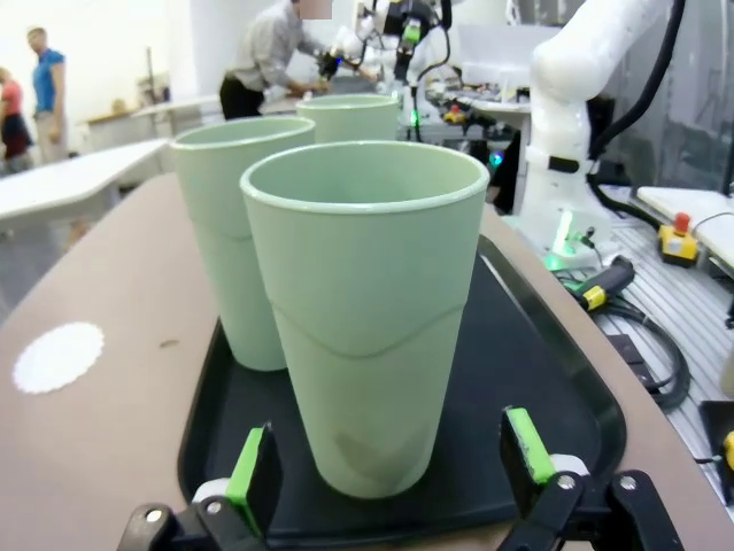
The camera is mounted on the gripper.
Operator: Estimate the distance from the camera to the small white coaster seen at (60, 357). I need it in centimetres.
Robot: Roughly 29.3 centimeters.
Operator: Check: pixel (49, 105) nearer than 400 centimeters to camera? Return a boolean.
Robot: True
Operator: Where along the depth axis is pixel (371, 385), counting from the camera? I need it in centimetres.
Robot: Roughly 14.4 centimeters.
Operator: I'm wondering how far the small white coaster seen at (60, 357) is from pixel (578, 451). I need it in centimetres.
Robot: Roughly 40.3 centimeters.
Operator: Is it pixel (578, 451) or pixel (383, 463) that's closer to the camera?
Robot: Pixel (383, 463).
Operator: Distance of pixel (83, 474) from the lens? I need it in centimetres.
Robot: Roughly 19.8 centimeters.
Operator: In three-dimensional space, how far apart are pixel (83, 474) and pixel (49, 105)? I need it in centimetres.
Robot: Roughly 319.5 centimeters.
